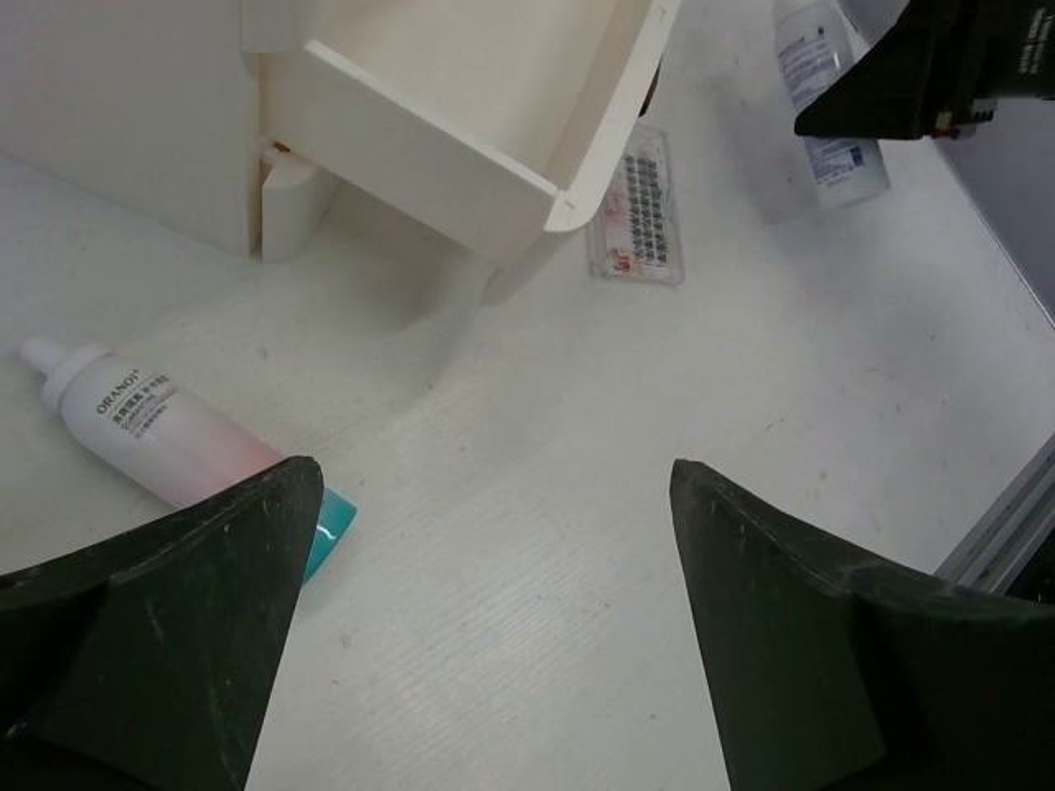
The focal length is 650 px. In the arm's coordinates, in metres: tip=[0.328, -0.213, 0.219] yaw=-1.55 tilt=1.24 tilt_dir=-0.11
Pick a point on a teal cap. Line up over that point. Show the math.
Teal cap: at (338, 511)
Going straight down, the gripper lands at: (362, 553)
Offset right in the picture ≈ -0.018 m
Offset up in the picture ≈ 0.014 m
Picture right, in the arm's axes = (cos(yaw), sin(yaw)) = (cos(-1.55), sin(-1.55)) = (0.021, -1.000)
Picture up, in the arm's axes = (-sin(yaw), cos(yaw)) = (1.000, 0.021)
Move = offset right × picture right + offset up × picture up = -0.018 × (0.021, -1.000) + 0.014 × (1.000, 0.021) = (0.014, 0.018) m
Target = tip + move = (0.328, -0.213) + (0.014, 0.018) = (0.342, -0.195) m
Distance to move = √(0.014² + 0.018²) = 0.023 m
Lined up to begin with (within 0.02 m)? 0.023 ≥ 0.02, so no
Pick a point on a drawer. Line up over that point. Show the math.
Drawer: at (482, 114)
Going straight down, the gripper lands at: (362, 553)
Offset right in the picture ≈ 0.026 m
Offset up in the picture ≈ 0.201 m
Picture right, in the arm's axes = (cos(yaw), sin(yaw)) = (cos(-1.55), sin(-1.55)) = (0.021, -1.000)
Picture up, in the arm's axes = (-sin(yaw), cos(yaw)) = (1.000, 0.021)
Move = offset right × picture right + offset up × picture up = 0.026 × (0.021, -1.000) + 0.201 × (1.000, 0.021) = (0.202, -0.022) m
Target = tip + move = (0.328, -0.213) + (0.202, -0.022) = (0.530, -0.235) m
Distance to move = √(0.202² + (-0.022)²) = 0.203 m
Lined up to begin with (within 0.02 m)? 0.203 ≥ 0.02, so no
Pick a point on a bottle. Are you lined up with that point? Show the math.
Bottle: at (177, 445)
Going straight down, the gripper lands at: (362, 553)
Offset right in the picture ≈ -0.087 m
Offset up in the picture ≈ 0.037 m
Picture right, in the arm's axes = (cos(yaw), sin(yaw)) = (cos(-1.55), sin(-1.55)) = (0.021, -1.000)
Picture up, in the arm's axes = (-sin(yaw), cos(yaw)) = (1.000, 0.021)
Move = offset right × picture right + offset up × picture up = -0.087 × (0.021, -1.000) + 0.037 × (1.000, 0.021) = (0.035, 0.088) m
Target = tip + move = (0.328, -0.213) + (0.035, 0.088) = (0.363, -0.125) m
Distance to move = √(0.035² + 0.088²) = 0.095 m
Lined up (within 0.02 m)? 0.095 ≥ 0.02, so no
